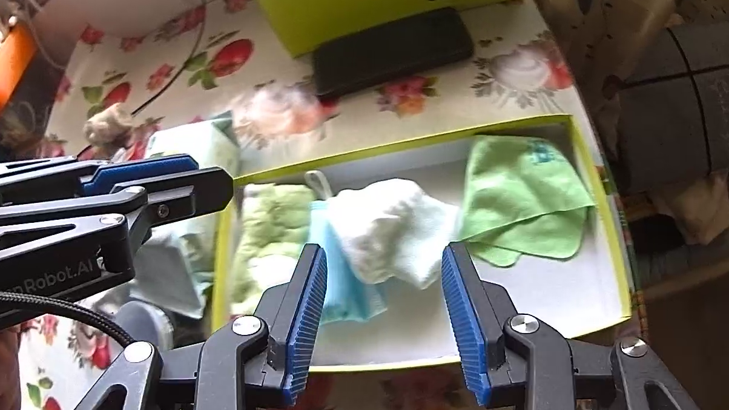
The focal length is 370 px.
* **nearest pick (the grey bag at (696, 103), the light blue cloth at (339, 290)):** light blue cloth
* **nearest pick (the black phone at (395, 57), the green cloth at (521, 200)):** green cloth
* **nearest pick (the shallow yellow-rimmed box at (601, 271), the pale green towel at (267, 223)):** shallow yellow-rimmed box
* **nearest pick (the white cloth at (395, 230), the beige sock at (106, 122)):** white cloth
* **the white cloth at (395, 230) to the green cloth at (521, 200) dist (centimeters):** 9.2
